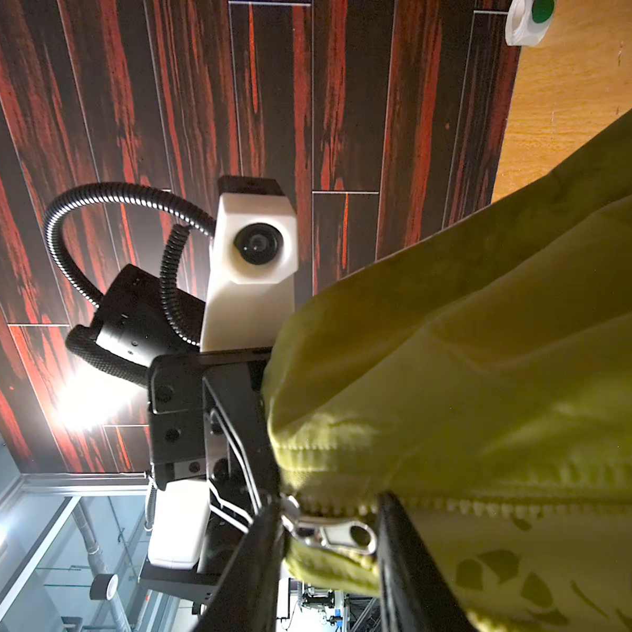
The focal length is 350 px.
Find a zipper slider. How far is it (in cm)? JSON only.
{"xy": [344, 536], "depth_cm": 9.5}
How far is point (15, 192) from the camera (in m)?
0.561
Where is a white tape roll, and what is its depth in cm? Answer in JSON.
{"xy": [523, 31], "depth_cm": 40.1}
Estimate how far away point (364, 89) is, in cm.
52.4
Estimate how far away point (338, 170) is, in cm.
57.0
